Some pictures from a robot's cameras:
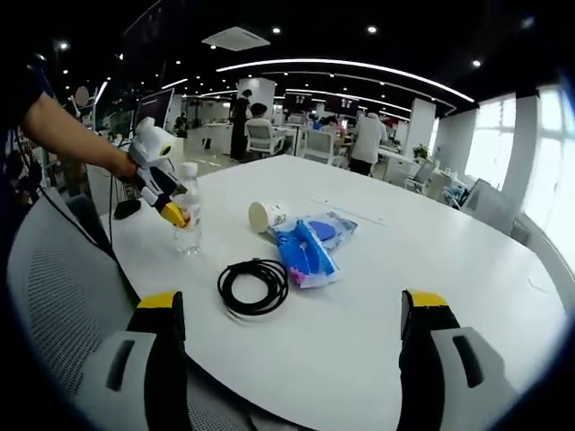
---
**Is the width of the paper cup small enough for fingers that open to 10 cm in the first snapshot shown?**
Yes.

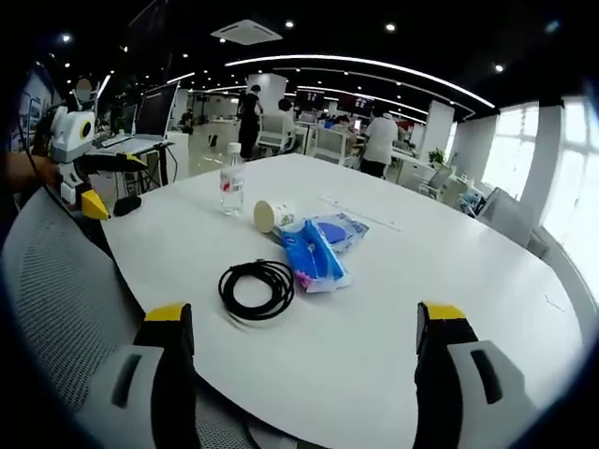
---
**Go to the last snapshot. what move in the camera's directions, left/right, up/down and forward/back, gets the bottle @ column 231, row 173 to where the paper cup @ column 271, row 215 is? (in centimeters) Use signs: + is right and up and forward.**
+9.9, -9.8, -1.8

